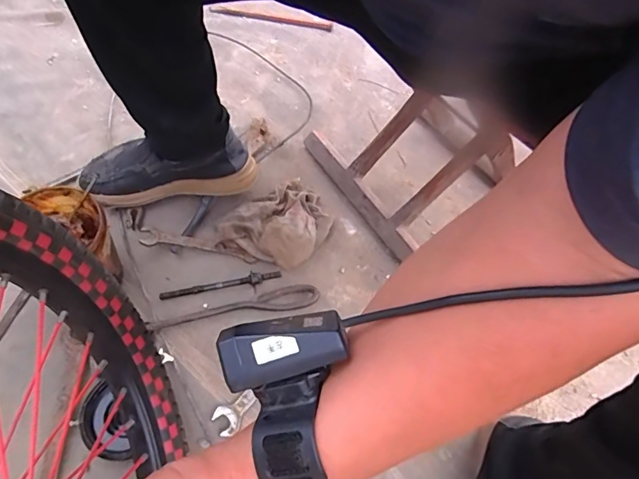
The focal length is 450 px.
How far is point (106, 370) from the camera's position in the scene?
1.381 feet

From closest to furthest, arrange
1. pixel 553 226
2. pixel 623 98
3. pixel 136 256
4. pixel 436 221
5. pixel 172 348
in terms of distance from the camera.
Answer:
pixel 623 98 < pixel 553 226 < pixel 172 348 < pixel 136 256 < pixel 436 221

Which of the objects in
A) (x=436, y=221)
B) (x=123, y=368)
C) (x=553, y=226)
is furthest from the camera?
(x=436, y=221)

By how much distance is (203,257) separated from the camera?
24.81 inches

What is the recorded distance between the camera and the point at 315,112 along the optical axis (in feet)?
2.66

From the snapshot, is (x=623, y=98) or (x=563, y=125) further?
(x=563, y=125)

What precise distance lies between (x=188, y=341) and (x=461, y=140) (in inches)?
21.99

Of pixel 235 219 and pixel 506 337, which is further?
pixel 235 219

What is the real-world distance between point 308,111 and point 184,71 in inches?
14.08

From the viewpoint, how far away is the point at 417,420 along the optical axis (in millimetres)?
229

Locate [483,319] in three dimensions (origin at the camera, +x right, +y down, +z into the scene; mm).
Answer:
(75, 37, 219)

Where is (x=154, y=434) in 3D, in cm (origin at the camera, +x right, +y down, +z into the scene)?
(-16.5, 19.4, 43.6)

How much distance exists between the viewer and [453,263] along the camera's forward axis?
0.23 meters

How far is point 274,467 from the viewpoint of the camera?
22.6cm

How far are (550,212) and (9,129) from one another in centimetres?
86.1

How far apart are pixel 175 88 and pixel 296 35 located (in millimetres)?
552

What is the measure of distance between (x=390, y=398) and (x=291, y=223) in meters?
0.44

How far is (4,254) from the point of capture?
310mm

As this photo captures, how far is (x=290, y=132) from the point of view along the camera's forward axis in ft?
2.57

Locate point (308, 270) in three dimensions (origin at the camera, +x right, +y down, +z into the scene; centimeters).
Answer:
(-2.0, 4.3, 64.4)

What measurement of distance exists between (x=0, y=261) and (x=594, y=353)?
0.37 meters

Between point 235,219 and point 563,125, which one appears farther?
point 235,219

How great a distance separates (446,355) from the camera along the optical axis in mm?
223
